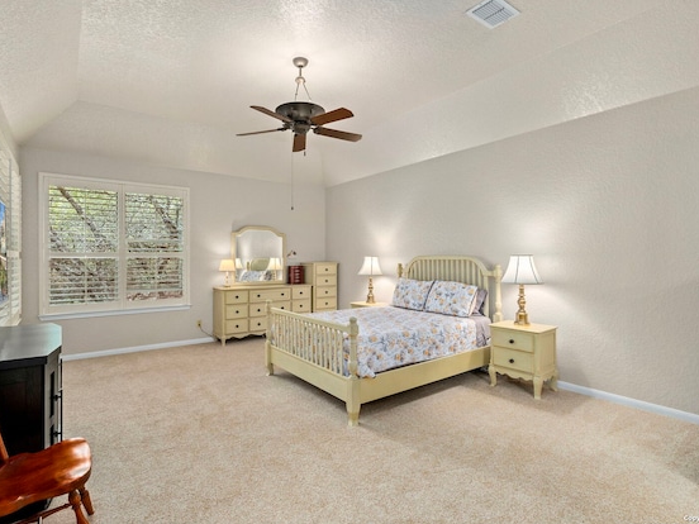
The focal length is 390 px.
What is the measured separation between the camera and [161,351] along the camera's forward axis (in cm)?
534

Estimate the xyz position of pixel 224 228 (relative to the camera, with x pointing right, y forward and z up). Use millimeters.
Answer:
(-1985, 6094, 531)

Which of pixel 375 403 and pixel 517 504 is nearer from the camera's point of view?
pixel 517 504

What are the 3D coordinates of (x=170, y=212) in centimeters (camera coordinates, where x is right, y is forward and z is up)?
(-263, 559, 73)

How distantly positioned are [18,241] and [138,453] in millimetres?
3050

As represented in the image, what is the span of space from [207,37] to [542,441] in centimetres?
396

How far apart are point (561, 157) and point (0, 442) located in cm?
471

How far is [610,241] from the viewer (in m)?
3.66

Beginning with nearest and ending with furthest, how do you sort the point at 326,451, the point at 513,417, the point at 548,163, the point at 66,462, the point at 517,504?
the point at 66,462 → the point at 517,504 → the point at 326,451 → the point at 513,417 → the point at 548,163

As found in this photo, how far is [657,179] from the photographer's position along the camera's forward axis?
339 cm

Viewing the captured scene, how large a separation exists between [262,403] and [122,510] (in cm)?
155

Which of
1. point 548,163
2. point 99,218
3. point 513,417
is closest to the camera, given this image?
point 513,417

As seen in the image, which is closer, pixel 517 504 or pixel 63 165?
pixel 517 504

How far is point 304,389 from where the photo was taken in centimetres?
387

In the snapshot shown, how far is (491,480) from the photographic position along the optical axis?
2.37m

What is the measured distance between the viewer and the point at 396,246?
19.1ft

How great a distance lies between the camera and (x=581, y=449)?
2.75 metres

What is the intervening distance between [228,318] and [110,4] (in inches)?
161

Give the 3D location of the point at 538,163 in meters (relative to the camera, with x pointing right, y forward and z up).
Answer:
(1.97, 4.17, 1.02)

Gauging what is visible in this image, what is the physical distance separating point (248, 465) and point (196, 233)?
4.11m

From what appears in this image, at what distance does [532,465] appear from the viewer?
100 inches

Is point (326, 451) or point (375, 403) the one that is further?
point (375, 403)

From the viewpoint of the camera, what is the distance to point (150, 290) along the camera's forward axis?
215 inches
